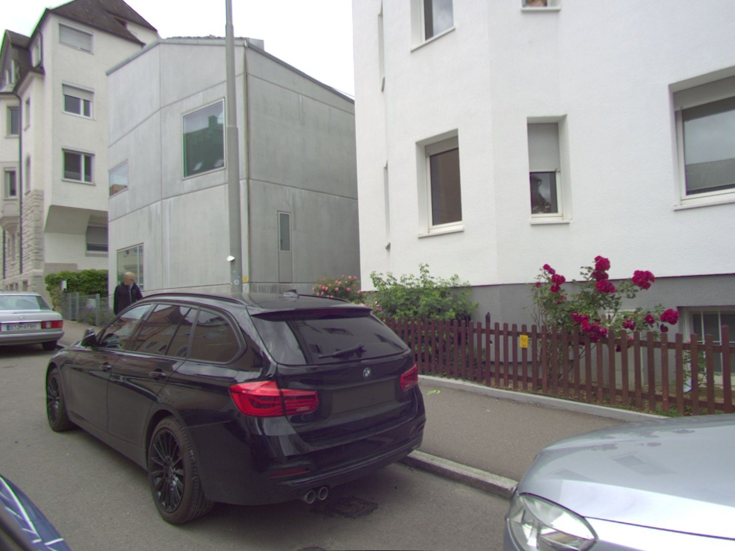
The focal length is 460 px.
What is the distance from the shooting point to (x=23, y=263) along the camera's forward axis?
79.2 ft

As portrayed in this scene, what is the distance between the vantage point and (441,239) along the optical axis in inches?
290

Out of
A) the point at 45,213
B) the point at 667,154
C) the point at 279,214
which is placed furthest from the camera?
the point at 45,213

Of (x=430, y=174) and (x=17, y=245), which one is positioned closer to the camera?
(x=430, y=174)

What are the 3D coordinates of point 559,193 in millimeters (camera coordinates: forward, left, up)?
(7008, -2982, 1223)

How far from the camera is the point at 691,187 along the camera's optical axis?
6.00 m

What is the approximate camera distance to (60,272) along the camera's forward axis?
2011cm

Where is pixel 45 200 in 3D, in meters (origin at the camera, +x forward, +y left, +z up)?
(22.96, 15.80, 3.58)

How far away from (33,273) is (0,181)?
26.6 ft

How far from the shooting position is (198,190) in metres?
14.3

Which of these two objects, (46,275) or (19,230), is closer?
(46,275)

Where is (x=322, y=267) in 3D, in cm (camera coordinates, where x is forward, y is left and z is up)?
(1500, 145, 23)

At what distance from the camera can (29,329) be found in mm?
10427

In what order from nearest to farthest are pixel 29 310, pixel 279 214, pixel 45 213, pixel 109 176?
pixel 29 310 → pixel 279 214 → pixel 109 176 → pixel 45 213

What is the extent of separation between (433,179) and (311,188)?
7594 millimetres

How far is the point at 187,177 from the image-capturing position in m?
14.8

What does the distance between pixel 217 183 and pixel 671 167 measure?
11.8 m

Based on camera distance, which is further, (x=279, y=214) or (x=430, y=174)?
(x=279, y=214)

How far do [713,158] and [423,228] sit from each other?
4.16 m

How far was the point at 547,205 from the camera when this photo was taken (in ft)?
23.4

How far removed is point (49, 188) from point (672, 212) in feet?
83.9

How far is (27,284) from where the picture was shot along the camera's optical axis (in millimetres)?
24262

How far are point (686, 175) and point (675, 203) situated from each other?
0.56 metres
